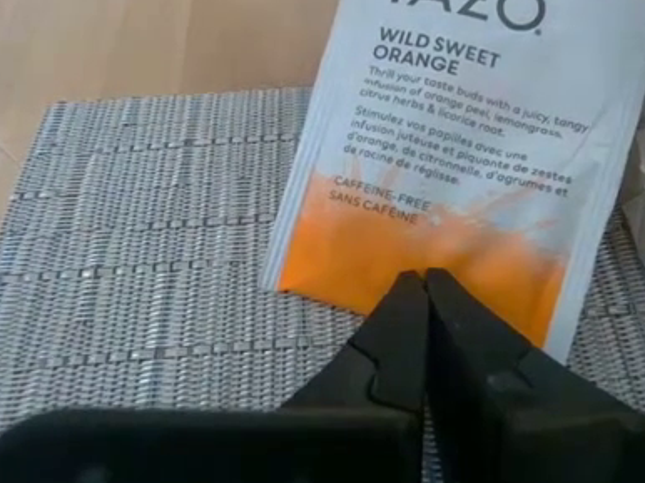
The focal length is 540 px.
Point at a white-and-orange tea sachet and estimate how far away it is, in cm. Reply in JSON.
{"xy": [462, 137], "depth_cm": 10.2}
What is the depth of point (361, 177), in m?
0.104
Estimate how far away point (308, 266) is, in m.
0.103
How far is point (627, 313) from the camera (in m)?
0.100
